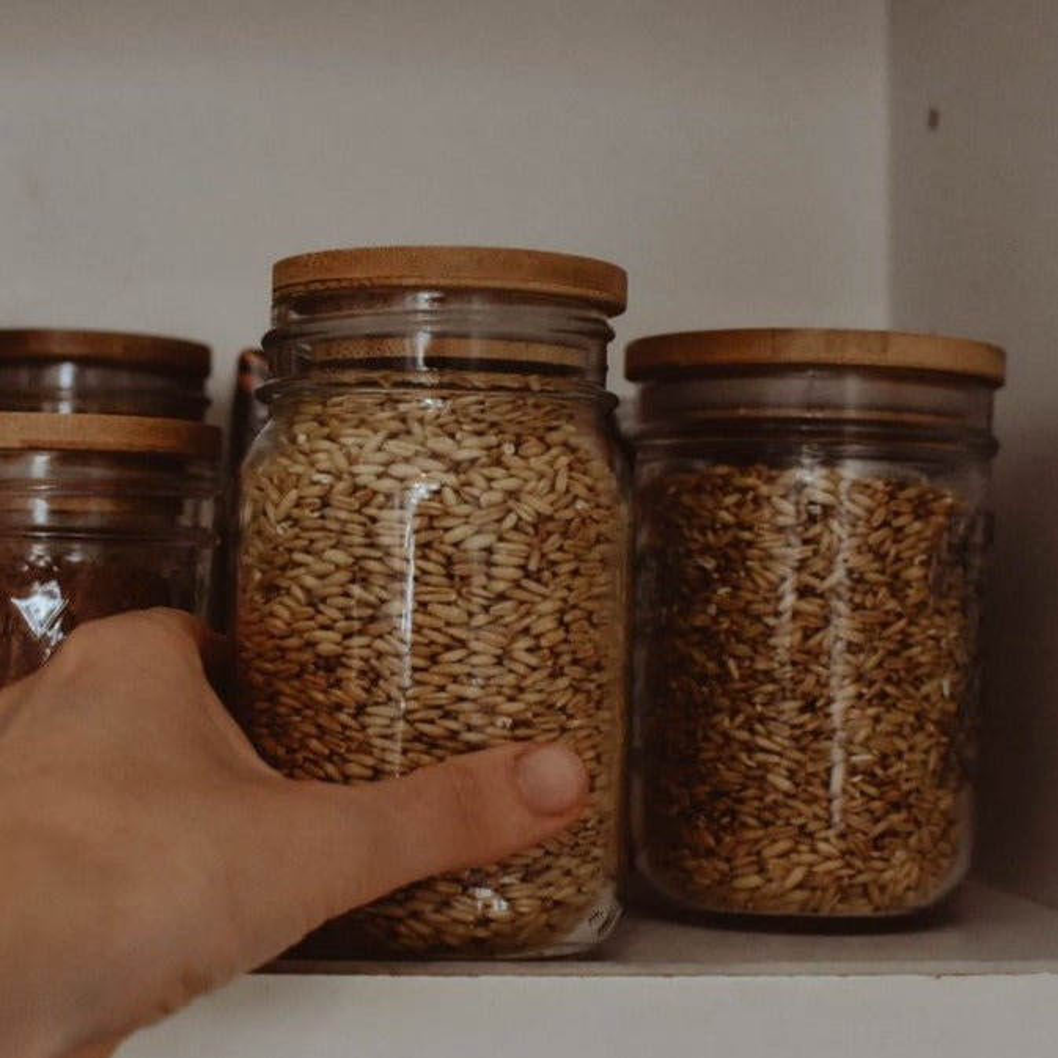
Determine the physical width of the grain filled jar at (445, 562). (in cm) 8.8 cm or so.
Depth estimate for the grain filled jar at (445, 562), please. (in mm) Maybe 555 mm.
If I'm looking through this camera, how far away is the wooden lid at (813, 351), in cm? Depth: 61.8 cm.
